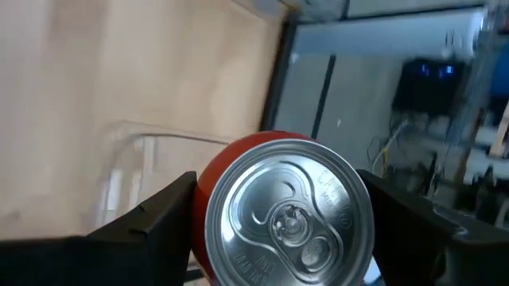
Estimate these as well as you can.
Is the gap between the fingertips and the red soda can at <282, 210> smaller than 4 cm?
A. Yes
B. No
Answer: A
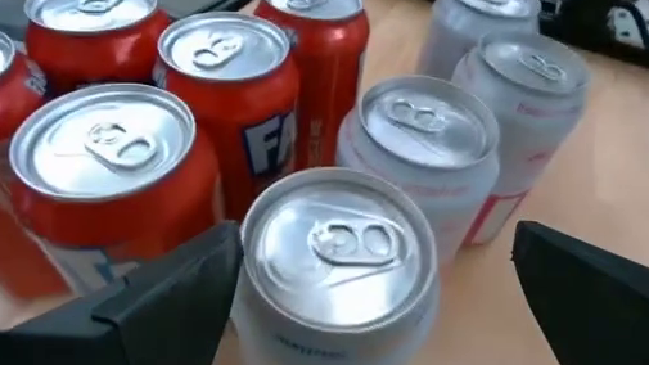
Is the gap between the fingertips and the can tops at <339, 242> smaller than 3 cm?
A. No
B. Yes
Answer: B
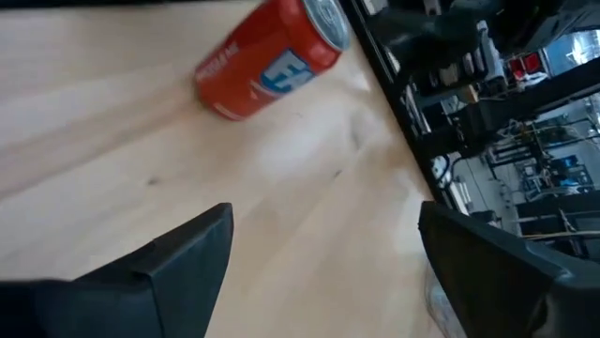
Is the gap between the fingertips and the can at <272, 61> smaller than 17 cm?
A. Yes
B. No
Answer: A
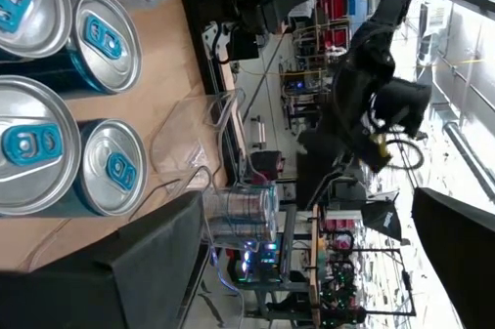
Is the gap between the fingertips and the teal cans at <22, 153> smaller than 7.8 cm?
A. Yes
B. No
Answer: B
